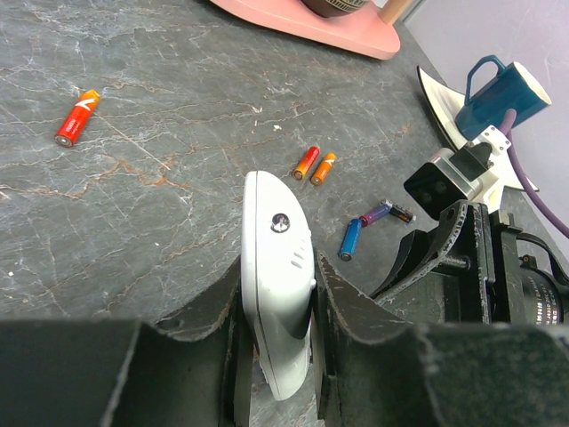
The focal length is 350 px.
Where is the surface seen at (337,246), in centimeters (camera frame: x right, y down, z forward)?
(3.9, 2.7, 28.7)

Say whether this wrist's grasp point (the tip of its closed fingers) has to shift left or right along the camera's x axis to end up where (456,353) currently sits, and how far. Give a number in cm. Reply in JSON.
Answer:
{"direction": "right", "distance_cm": 1.8}

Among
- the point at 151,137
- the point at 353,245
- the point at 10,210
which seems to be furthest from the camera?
the point at 353,245

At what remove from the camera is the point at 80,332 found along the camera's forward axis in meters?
0.03

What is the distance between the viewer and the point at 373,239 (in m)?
0.32

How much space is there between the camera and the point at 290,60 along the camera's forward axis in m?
0.40

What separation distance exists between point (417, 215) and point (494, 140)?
0.15 meters

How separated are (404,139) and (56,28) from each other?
38.5cm

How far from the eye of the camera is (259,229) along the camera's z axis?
0.298 ft

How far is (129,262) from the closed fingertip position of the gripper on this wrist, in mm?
96

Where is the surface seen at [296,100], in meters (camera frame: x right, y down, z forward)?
(0.007, -0.119, 0.364)

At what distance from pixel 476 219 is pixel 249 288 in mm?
161

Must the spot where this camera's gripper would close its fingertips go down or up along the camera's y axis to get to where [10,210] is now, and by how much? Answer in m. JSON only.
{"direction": "up", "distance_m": 0.021}

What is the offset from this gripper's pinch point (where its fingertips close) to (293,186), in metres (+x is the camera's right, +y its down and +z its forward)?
(0.006, -0.043, 0.146)

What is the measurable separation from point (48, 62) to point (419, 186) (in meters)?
0.27

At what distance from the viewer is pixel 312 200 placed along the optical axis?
0.30m

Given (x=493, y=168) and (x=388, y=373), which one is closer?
(x=388, y=373)

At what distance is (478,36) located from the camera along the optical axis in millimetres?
667

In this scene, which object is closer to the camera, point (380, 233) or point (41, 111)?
point (41, 111)

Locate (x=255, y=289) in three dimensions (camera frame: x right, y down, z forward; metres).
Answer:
(-0.009, 0.019, 0.089)

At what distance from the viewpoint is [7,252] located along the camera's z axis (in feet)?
0.54

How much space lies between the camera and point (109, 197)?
204mm

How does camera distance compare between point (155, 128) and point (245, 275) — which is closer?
point (245, 275)

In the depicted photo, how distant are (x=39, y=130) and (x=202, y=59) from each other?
159 millimetres

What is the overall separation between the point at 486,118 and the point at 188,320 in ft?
1.91

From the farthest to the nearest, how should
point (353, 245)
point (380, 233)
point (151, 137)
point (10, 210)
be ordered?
point (380, 233) → point (353, 245) → point (151, 137) → point (10, 210)

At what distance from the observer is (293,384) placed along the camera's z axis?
16.1cm
